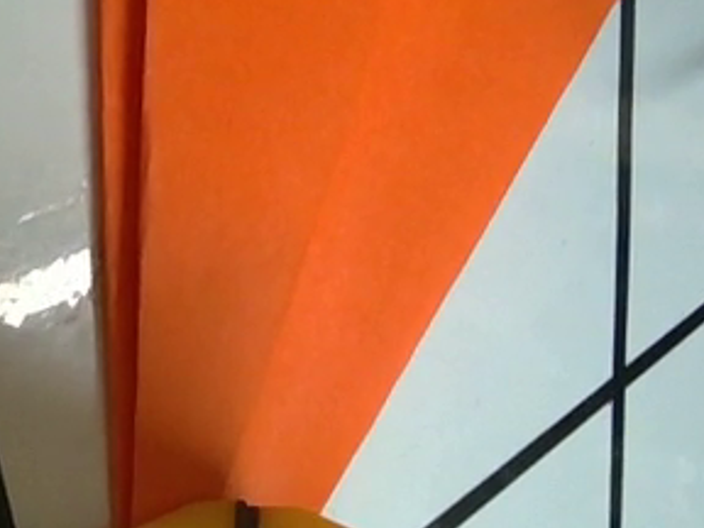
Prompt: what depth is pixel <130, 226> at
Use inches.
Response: approximately 3.1 inches

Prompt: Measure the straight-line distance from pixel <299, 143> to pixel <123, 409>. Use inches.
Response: approximately 1.1 inches

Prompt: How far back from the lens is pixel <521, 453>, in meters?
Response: approximately 0.138 meters

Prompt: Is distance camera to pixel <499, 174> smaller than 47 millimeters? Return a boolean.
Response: false

